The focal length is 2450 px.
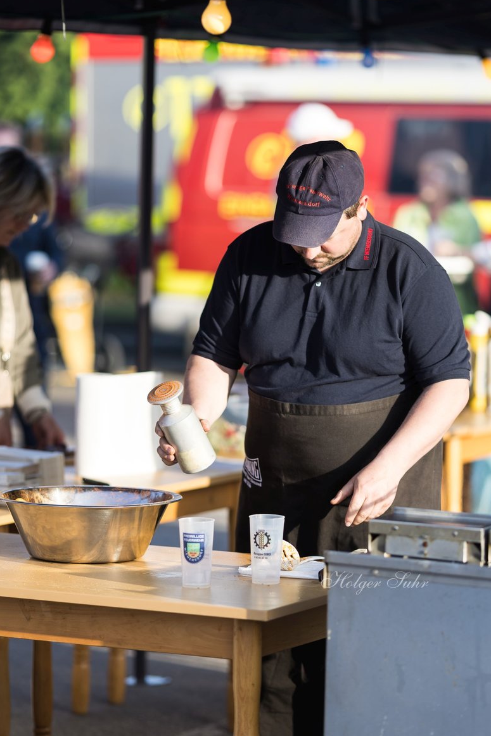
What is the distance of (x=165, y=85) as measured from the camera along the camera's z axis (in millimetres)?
27479

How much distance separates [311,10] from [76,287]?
14211 millimetres

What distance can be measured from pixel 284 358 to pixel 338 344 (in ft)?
0.68

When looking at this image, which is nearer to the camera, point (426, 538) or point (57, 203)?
point (426, 538)

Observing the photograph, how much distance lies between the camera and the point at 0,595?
18.1ft

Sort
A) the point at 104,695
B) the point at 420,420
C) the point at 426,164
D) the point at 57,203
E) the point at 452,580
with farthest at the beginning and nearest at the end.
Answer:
the point at 57,203
the point at 426,164
the point at 104,695
the point at 420,420
the point at 452,580

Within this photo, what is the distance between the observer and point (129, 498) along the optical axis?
6.37 m

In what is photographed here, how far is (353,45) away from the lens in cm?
1104

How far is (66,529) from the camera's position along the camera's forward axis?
19.3 feet

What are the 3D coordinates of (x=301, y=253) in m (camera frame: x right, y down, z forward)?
(0.14, -0.30, 6.30)

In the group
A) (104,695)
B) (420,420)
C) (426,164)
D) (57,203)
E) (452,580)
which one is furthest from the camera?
(57,203)

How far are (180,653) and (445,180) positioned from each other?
50.7ft

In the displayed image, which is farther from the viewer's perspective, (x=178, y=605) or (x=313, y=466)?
(x=313, y=466)

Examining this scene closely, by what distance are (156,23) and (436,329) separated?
4.16m

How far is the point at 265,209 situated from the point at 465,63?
254 centimetres

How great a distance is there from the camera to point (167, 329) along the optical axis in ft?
82.9

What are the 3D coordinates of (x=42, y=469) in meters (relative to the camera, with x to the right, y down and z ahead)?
(-0.65, 0.32, 7.84)

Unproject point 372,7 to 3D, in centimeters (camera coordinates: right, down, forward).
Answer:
(53, -150, 1021)

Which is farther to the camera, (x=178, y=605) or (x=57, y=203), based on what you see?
(x=57, y=203)

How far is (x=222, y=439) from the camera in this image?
9.41 m

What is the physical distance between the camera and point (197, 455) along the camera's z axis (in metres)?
5.83

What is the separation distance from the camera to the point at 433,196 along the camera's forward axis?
65.8 ft

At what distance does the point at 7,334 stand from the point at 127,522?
130 inches
